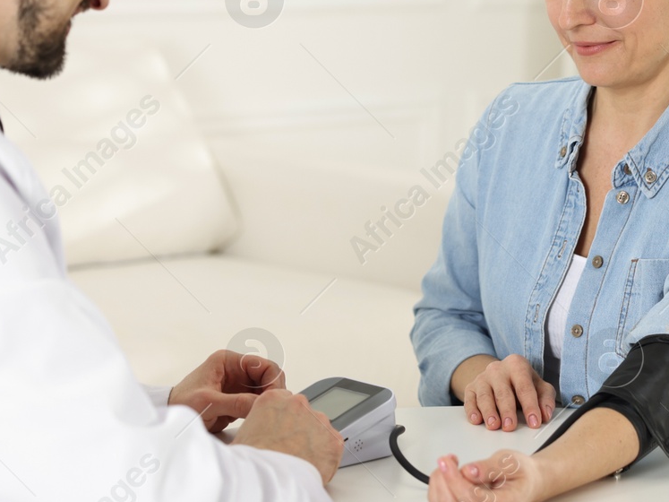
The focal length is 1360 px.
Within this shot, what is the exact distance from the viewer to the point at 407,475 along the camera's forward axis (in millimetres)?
1353

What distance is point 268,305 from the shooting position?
282cm

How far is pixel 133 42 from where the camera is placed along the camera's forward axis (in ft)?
11.1

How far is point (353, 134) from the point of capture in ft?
13.3

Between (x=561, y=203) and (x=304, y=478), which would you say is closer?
(x=304, y=478)

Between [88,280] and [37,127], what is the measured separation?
36 cm

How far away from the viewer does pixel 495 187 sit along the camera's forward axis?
183 centimetres

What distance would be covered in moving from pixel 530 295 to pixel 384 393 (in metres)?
0.40

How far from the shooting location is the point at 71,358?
38.9 inches

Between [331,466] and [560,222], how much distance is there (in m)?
0.61

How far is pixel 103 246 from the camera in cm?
311

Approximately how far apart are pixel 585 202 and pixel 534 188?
81mm

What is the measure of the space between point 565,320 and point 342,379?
1.23 ft

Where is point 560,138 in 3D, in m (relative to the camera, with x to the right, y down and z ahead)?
(0.30, -0.15, 1.81)

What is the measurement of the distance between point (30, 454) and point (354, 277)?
219 cm

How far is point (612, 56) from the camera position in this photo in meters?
1.70

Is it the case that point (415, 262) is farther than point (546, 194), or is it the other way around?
point (415, 262)

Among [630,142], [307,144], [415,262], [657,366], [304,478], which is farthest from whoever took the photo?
[307,144]

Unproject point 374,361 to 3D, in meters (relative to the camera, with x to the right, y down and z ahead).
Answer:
(0.08, 0.22, 2.74)

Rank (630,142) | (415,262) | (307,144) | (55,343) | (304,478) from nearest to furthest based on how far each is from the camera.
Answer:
(55,343) < (304,478) < (630,142) < (415,262) < (307,144)

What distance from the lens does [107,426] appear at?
0.99 meters

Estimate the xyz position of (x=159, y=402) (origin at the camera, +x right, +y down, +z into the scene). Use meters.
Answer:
(-0.18, 0.16, 1.44)

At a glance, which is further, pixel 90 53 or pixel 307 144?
pixel 307 144
